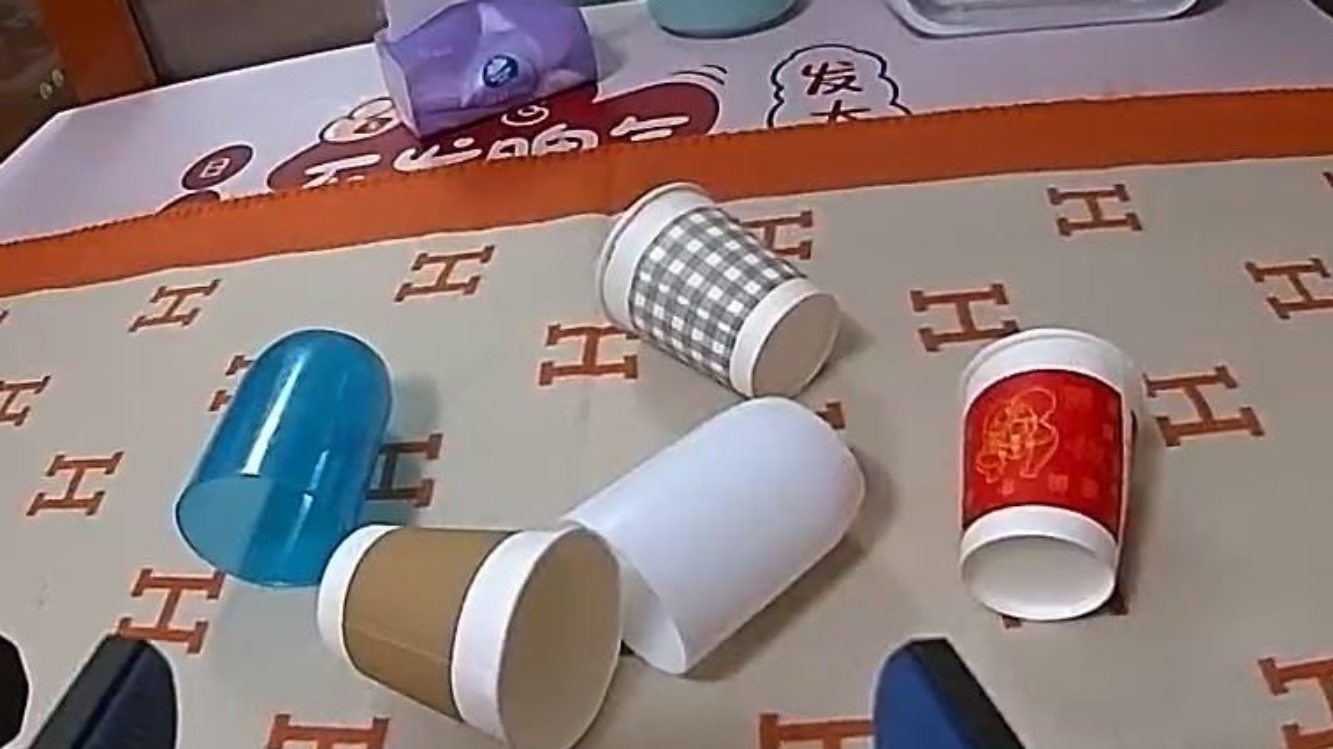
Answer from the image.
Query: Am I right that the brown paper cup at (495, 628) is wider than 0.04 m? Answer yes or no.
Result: yes
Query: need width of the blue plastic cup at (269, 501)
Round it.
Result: 0.07 m
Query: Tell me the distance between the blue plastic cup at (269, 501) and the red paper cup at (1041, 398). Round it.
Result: 0.28 m
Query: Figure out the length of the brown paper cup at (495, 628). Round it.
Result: 0.10 m
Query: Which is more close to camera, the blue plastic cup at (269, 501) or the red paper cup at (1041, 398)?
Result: the red paper cup
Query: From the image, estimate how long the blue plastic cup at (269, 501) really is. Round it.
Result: 0.11 m
